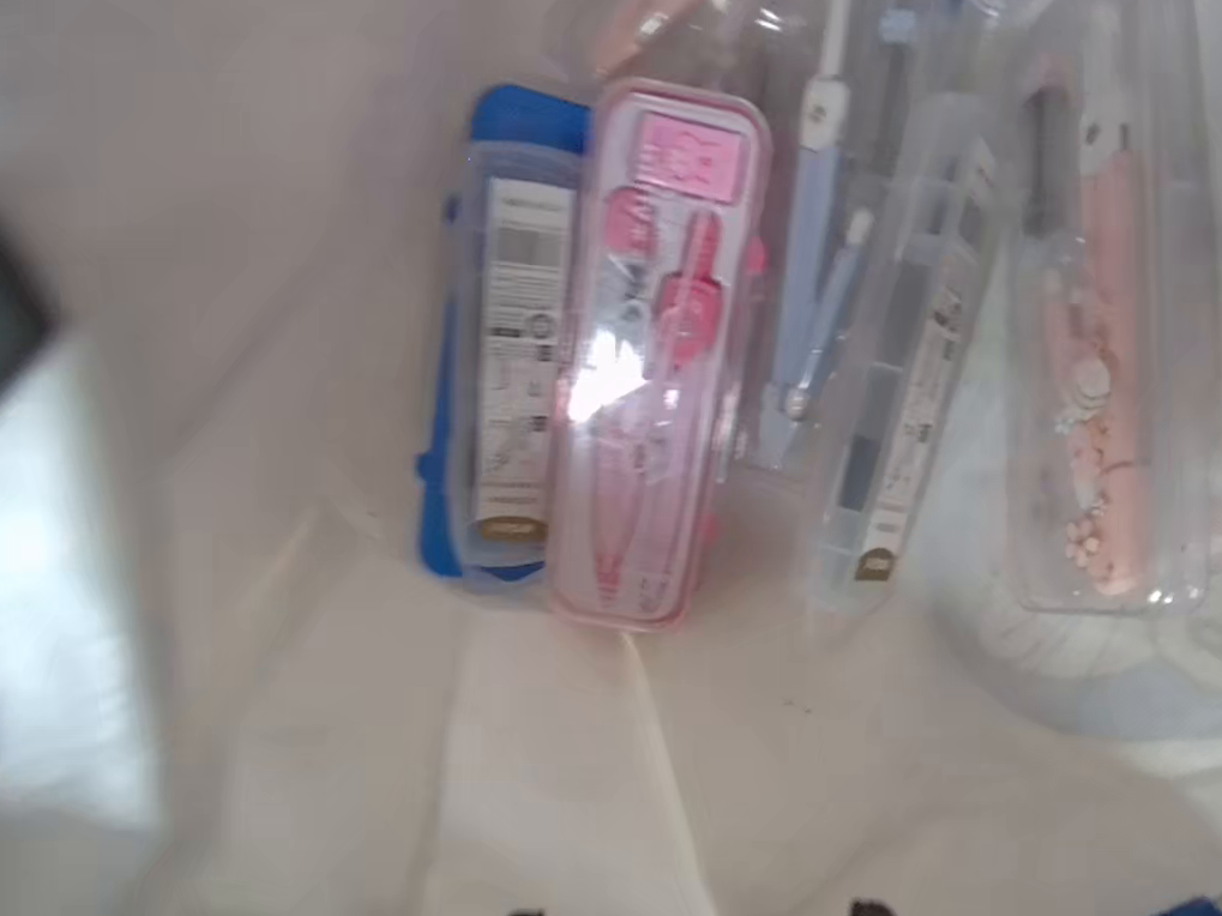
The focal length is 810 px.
[request] Is the pink case at (676, 167) small enough across to fit a 7.3 centimeters opening?
a) Yes
b) No
[reply] a
[request] Along whichever side is longest, how long is the pink case at (676, 167)?
a) 25.2 centimeters
b) 5.0 centimeters
c) 8.6 centimeters
d) 14.7 centimeters
[reply] d
[request] Give the depth of the pink case at (676, 167) relative to the camera.
a) 57.1 centimeters
b) 94.6 centimeters
c) 34.4 centimeters
d) 20.8 centimeters
[reply] d
